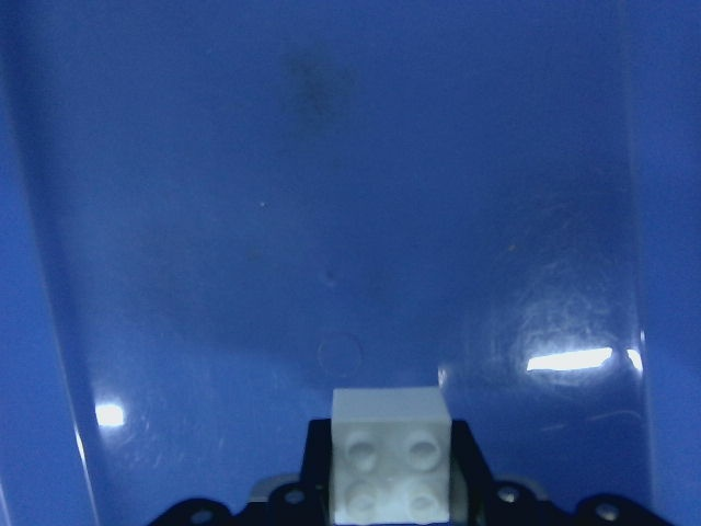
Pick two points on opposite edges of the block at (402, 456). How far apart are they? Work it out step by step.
True size ~ 3.2 cm
Edges: (333, 456), (449, 456)
Size in the image = 449 - 333 = 116 px
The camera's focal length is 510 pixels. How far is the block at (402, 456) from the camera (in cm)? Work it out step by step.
Depth = focal length * true size / size in the image = 510 * 3.2 / 116 = 14.1 cm
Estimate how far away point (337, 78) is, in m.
0.177
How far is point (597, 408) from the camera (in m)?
0.188
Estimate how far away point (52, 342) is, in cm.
19.5
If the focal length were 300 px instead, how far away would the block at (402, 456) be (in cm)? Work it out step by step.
Depth = focal length * true size / size in the image = 300 * 3.2 / 116 = 8.3 cm
